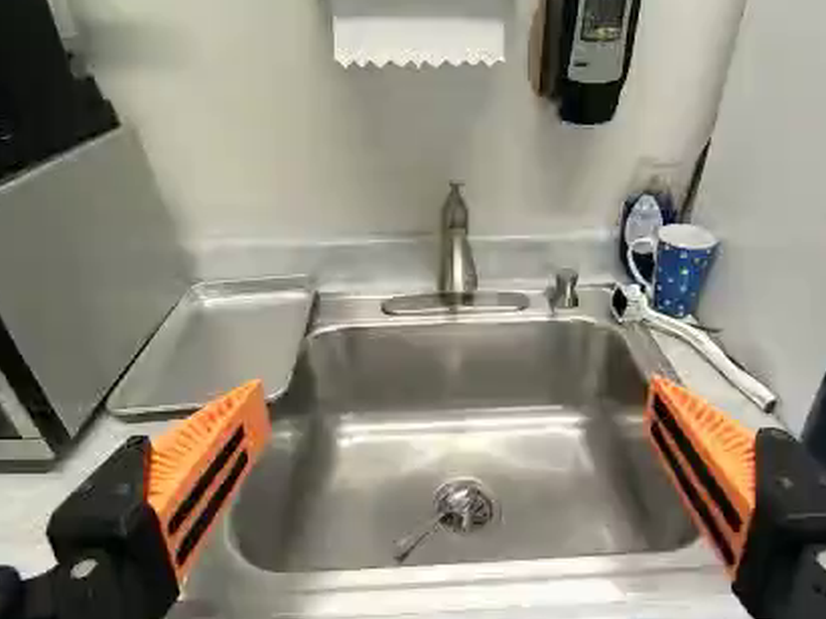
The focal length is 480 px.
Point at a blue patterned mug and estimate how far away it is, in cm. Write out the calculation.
Location: (685, 246)
Opposite edges: (664, 311), (692, 226)
Apparent size = √((692 - 664)² + (311 - 226)²) = 89 px
True size ≈ 14.4 cm
Depth = focal length · true size / apparent size = 480 · 14.4 / 89 = 77.7 cm
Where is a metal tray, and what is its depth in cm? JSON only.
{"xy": [234, 333], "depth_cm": 80.6}
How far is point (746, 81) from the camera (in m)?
0.682
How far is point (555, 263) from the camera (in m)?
0.923
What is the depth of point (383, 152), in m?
0.823
